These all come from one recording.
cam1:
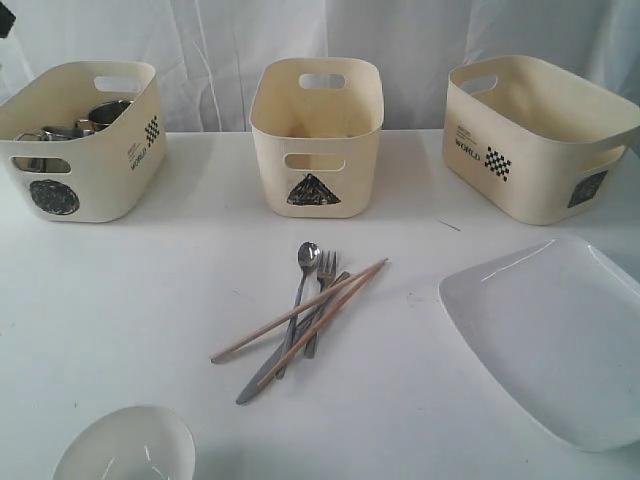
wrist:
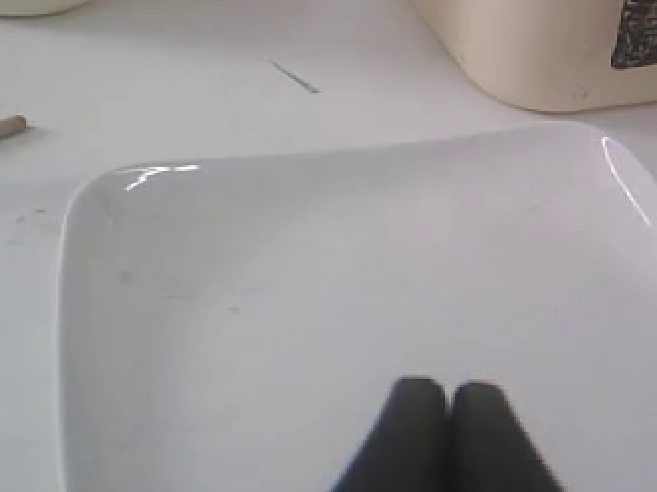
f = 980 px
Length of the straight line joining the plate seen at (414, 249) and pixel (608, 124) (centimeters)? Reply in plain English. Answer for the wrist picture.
Around 16.0 cm, point to point.
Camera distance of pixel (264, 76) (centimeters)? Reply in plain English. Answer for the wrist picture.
51.8 cm from the camera.
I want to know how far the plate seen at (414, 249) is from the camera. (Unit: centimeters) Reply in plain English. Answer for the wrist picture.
It's about 41.7 cm away.
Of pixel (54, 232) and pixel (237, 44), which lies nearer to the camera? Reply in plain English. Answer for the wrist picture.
Pixel (54, 232), by the look of it.
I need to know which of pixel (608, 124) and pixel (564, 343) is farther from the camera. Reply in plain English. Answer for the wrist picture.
pixel (608, 124)
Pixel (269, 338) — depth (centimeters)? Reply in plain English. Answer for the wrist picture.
Looks like 37.7 cm.
